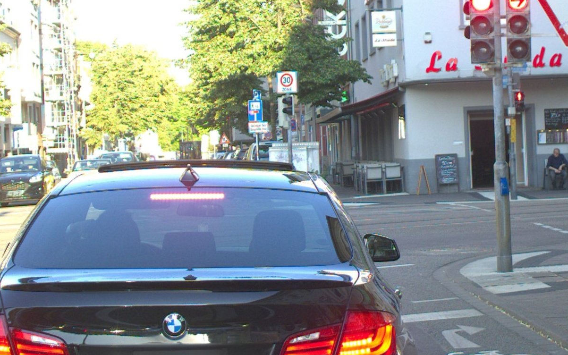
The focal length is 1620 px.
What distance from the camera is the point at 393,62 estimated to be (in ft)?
181

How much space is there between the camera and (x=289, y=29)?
5024 centimetres

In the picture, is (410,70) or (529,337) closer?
(529,337)

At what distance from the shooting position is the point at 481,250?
21.8 meters

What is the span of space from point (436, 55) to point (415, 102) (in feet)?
7.38

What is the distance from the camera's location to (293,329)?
559 cm

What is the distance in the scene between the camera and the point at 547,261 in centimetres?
1949

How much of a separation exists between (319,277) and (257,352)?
1.18 ft

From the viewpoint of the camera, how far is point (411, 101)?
49.4 metres

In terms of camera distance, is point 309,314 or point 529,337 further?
point 529,337

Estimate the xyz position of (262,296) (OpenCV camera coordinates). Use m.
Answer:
(-0.08, 0.41, 5.64)

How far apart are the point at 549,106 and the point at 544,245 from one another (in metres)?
25.4

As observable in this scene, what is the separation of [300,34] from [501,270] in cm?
3207

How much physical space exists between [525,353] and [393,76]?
4426cm

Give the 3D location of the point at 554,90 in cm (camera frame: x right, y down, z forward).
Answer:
(783, -249, 4685)

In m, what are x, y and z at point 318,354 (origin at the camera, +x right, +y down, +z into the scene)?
(0.12, 0.61, 5.66)

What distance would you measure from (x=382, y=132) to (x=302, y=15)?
431 inches

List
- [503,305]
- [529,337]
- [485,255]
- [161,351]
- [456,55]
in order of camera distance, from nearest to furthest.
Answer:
[161,351] < [529,337] < [503,305] < [485,255] < [456,55]

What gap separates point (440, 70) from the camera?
46779mm

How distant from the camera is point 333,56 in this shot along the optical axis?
4991 centimetres

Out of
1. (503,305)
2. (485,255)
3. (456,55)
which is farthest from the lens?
(456,55)

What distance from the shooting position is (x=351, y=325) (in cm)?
560

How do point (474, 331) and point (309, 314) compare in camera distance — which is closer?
point (309, 314)
